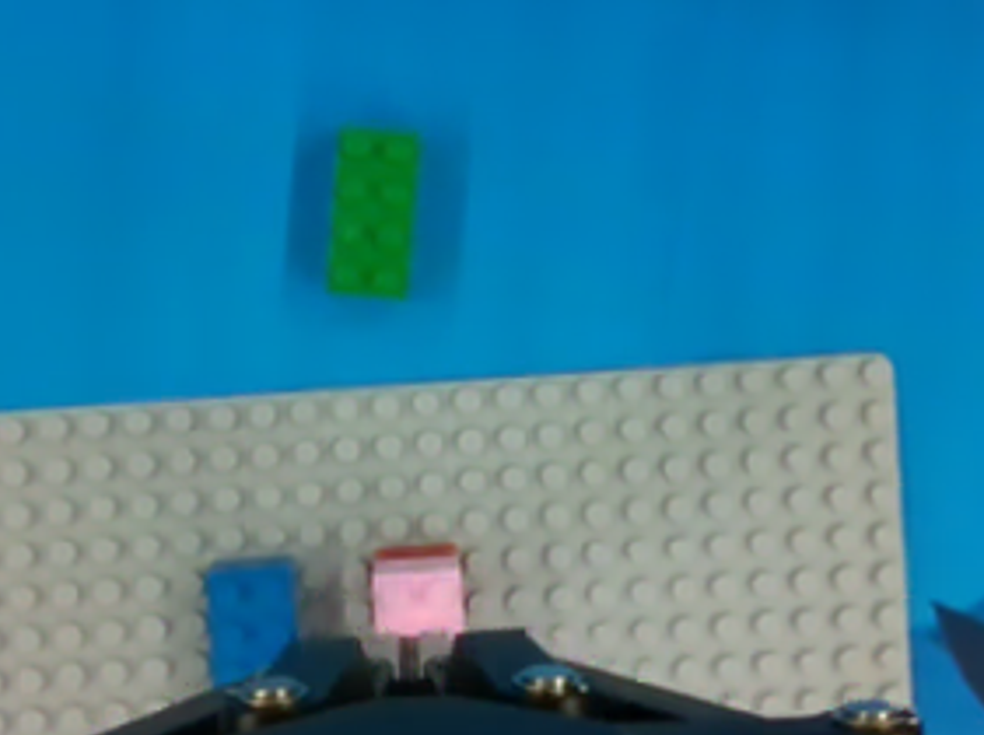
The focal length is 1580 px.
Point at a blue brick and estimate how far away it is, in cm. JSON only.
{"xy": [246, 586], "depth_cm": 29.9}
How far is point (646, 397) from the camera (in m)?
0.310
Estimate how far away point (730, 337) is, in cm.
31.2
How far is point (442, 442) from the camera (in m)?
0.309
